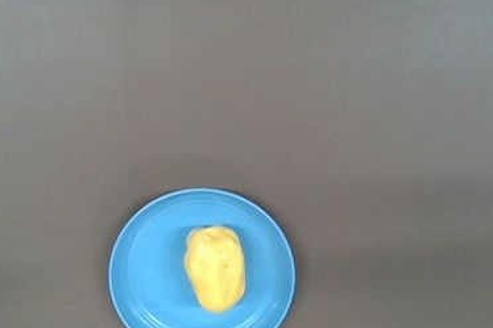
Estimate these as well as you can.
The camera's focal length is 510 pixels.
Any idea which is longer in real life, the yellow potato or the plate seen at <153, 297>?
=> The plate.
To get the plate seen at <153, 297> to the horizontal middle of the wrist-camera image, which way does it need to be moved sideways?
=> Right.
